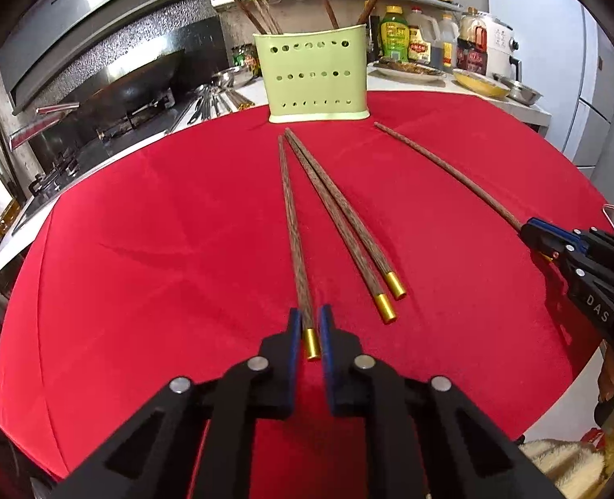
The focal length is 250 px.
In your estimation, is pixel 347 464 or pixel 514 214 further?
pixel 514 214

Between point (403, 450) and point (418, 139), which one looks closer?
point (403, 450)

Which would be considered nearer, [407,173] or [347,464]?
[347,464]

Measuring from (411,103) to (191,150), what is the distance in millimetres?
352

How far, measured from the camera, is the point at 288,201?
7.58 inches

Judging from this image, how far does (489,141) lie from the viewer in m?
0.25

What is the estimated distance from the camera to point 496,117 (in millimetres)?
317

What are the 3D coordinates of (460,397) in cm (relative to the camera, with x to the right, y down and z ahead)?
(4.8, 4.6, 5.6)

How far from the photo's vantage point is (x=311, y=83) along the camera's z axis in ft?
0.87

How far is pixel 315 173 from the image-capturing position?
8.41 inches

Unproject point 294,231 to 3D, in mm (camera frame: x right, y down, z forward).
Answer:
(-8, -12, 170)

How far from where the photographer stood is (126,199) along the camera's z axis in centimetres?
24.4

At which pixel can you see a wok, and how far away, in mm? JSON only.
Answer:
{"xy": [138, 85], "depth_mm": 355}

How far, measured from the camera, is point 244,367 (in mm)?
75

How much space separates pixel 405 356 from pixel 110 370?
18.7cm

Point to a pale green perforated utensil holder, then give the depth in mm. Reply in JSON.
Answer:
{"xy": [318, 75], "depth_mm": 255}

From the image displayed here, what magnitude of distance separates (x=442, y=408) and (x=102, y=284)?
24.9 cm

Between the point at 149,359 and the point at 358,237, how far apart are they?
0.16 m

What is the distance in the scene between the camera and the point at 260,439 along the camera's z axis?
0.09 m
